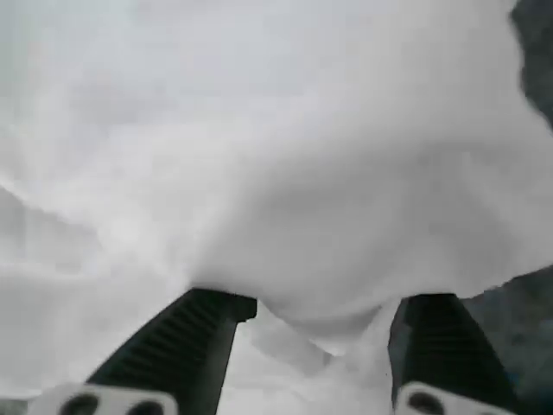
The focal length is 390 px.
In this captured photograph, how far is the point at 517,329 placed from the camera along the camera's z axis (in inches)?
6.17

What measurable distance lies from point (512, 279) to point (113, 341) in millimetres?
152

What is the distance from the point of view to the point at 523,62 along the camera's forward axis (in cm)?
10.9

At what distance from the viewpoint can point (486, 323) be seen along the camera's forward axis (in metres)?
0.155

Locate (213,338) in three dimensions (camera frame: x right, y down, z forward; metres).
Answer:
(-0.018, 0.032, 0.097)

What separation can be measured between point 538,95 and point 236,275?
0.343ft

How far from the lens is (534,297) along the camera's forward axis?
0.149 m

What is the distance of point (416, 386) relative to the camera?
0.074 m

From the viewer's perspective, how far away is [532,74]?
0.111 meters

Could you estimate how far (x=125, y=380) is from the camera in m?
0.080

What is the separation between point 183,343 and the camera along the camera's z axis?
92 millimetres

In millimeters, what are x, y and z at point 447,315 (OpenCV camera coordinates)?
(41, 27, 100)

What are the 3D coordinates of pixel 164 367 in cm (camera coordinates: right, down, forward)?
(-2.6, 3.5, 8.5)

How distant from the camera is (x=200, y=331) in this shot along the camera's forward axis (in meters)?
0.097

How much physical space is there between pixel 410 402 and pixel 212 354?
46 millimetres

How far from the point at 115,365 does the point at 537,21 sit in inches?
5.43
